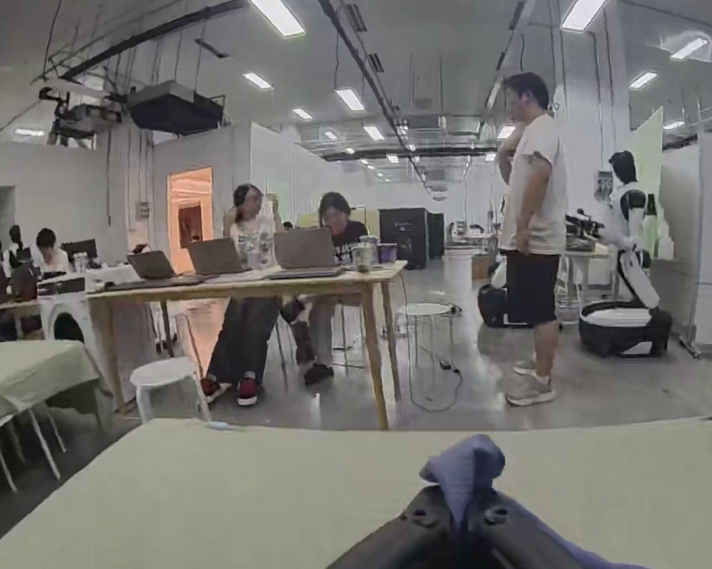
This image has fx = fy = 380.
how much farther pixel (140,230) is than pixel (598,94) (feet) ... 6.9
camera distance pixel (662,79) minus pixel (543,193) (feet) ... 10.1
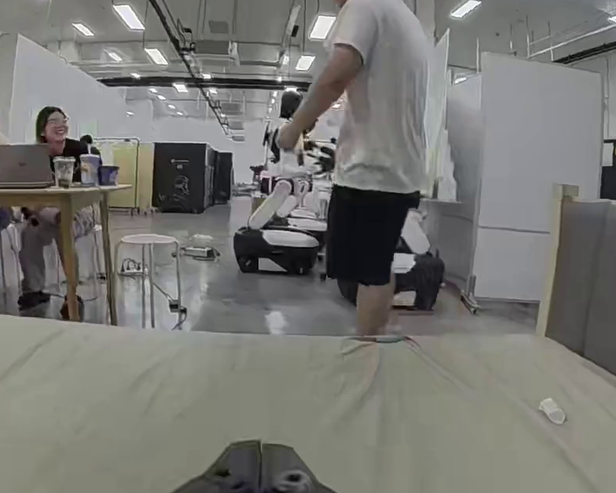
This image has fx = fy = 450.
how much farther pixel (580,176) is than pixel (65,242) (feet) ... 3.9
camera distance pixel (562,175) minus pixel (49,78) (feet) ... -11.0
